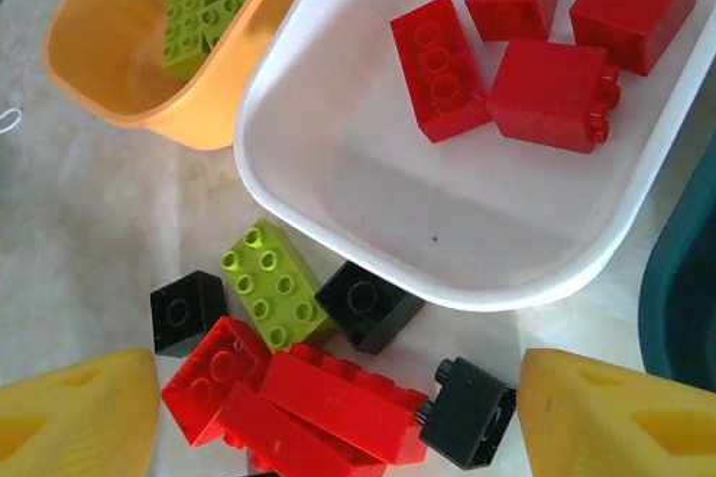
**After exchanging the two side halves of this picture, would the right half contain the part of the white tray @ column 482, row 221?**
No

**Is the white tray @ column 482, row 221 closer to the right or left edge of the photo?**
Right

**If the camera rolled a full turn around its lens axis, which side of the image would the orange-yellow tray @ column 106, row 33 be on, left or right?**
Left

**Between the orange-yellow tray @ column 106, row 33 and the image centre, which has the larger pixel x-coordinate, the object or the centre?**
The centre

